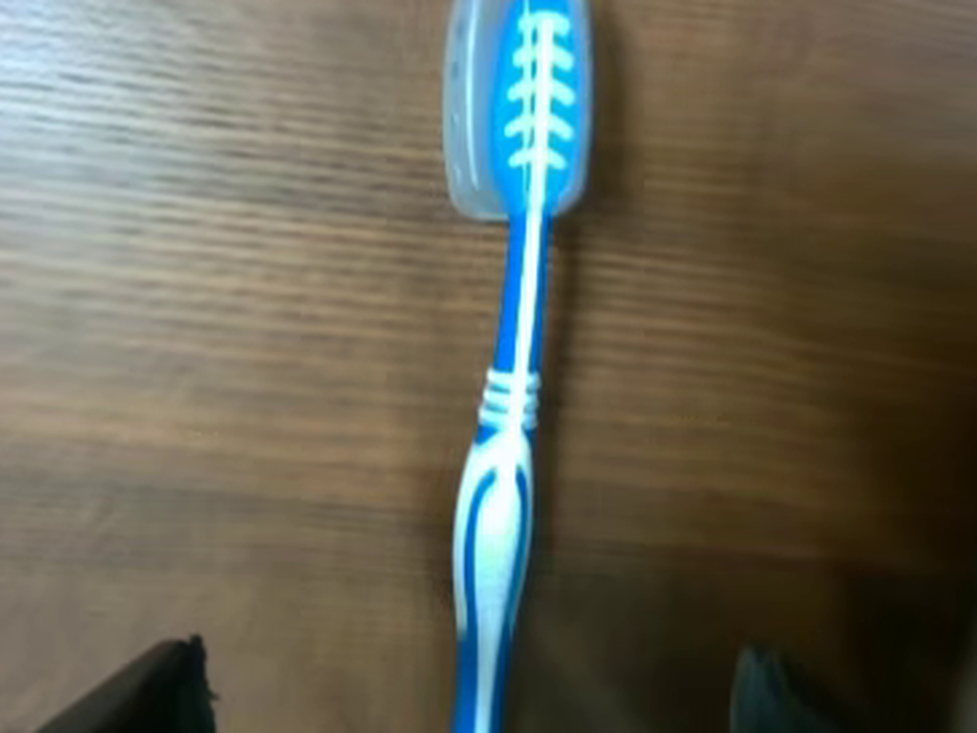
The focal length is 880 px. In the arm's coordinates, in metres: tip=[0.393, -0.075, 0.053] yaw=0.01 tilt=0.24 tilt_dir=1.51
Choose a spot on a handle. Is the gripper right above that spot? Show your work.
Handle: pixel (500, 565)
Where the gripper would land: (465, 521)
Gap right in the image ≈ 0.006 m
Gap up in the image ≈ -0.007 m
Image right, in the arm's axes = (cos(yaw), sin(yaw)) = (cos(0.01), sin(0.01)) = (1.000, 0.010)
Image up, in the arm's axes = (-sin(yaw), cos(yaw)) = (-0.010, 1.000)
Move = gap right × image right + gap up × image up = 0.006 × (1.000, 0.010) + (-0.007) × (-0.010, 1.000) = (0.006, -0.007) m
New position = tip + move = (0.393, -0.075) + (0.006, -0.007) = (0.399, -0.082) m
Distance to move = √(0.006² + (-0.007)²) = 0.009 m
Lined up (within 0.02 m)? 0.009 < 0.02, so yes
